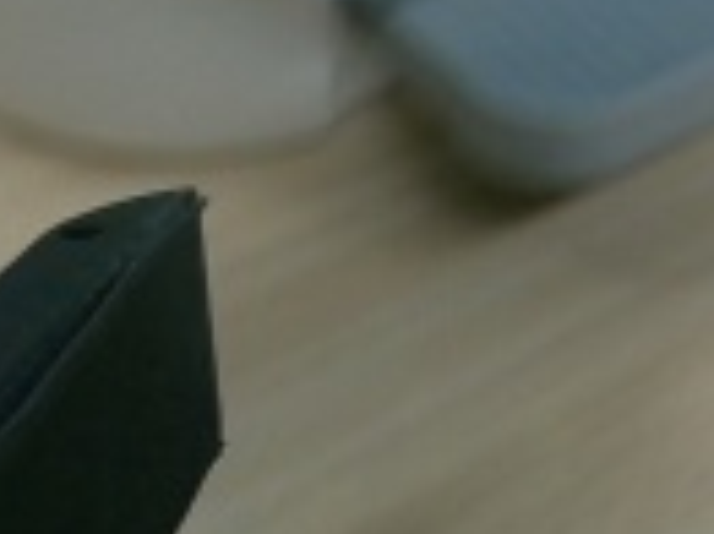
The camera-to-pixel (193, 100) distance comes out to 15.9 cm.
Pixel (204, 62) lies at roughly 15.3 cm from the camera.
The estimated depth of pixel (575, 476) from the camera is 14.2 cm.
